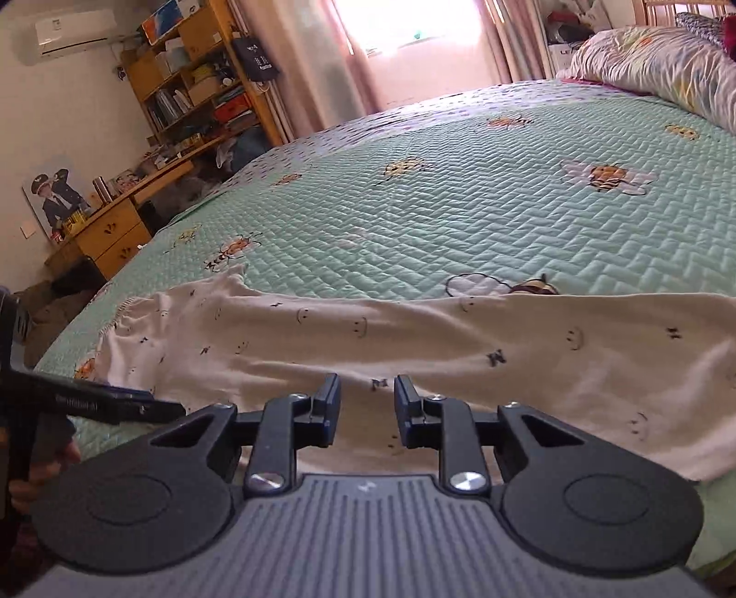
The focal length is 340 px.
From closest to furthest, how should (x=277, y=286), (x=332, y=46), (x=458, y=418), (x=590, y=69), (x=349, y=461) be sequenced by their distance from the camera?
(x=458, y=418), (x=349, y=461), (x=277, y=286), (x=590, y=69), (x=332, y=46)

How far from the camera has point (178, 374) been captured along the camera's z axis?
302 millimetres

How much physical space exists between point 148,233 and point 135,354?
1619 mm

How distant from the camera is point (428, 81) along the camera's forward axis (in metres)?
2.130

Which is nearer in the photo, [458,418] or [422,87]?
[458,418]

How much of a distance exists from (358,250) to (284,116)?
238.5 centimetres

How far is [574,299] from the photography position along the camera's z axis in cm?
19.3

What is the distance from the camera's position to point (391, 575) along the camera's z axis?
0.037 metres

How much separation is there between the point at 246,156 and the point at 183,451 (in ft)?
8.688

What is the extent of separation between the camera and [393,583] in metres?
0.036

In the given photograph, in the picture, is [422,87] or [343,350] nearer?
[343,350]

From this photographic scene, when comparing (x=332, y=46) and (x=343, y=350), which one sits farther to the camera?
(x=332, y=46)

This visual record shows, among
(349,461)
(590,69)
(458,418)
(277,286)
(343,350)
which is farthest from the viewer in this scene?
(590,69)

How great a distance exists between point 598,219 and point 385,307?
0.226 m

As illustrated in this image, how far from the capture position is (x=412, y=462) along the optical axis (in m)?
0.163

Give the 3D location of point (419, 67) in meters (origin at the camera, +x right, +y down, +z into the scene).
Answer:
(0.386, -1.698, 2.084)

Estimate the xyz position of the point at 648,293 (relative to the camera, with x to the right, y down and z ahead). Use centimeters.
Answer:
(18.5, -0.4, 16.9)

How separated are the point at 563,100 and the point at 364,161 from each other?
66.8 cm

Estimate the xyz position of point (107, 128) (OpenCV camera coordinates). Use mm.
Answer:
(-1923, -1271, 1774)

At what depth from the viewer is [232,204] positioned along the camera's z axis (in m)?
0.905

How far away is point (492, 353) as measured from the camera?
19.4cm

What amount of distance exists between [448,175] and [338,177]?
27.5 centimetres

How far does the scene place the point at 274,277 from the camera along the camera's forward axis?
39.5cm
